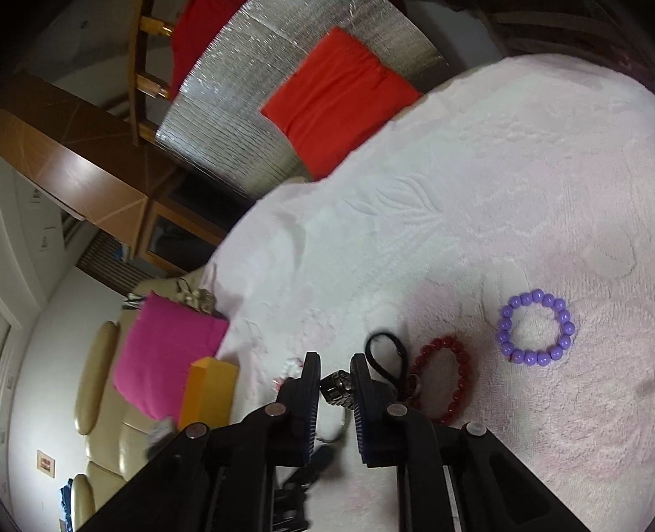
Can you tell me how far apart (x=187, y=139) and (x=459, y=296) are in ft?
3.631

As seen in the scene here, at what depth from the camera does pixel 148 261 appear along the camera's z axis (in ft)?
3.580

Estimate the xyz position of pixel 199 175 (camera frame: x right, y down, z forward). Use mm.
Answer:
(-568, -415, 1008)

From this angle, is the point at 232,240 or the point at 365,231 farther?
the point at 232,240

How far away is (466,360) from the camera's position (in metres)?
0.159

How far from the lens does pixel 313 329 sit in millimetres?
323

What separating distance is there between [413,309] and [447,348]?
51 mm

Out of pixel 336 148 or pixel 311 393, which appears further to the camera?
pixel 336 148

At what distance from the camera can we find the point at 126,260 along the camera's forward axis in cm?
376.9

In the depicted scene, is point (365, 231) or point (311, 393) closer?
point (311, 393)

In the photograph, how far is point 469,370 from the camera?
15.3cm

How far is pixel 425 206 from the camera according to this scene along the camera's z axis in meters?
0.277

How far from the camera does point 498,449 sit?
44 millimetres

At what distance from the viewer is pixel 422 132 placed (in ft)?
1.224

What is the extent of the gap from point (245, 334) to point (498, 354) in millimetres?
462

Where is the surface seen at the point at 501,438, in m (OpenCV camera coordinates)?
(0.111, 0.105, 0.109)

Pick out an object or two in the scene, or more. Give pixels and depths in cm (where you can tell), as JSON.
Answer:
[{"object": "magenta cushion", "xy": [167, 356], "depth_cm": 60.2}, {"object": "red bead bracelet", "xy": [447, 381]}, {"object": "metal watch", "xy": [336, 385]}, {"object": "black hair tie", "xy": [386, 353]}, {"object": "purple bead bracelet", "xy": [536, 327]}]

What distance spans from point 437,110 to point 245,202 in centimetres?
95.1
